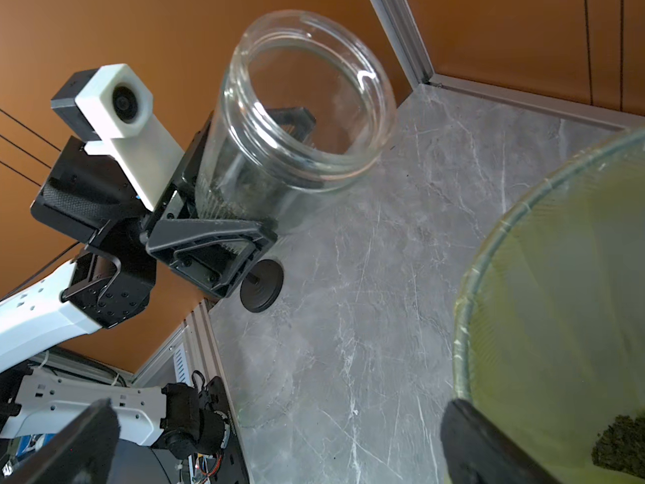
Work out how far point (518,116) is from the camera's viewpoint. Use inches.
23.4 in
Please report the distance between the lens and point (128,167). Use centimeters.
19.7 cm
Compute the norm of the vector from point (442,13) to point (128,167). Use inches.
25.5 in
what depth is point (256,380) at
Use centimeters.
62.3 cm
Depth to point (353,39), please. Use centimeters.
15.2 cm
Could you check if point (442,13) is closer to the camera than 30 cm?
no
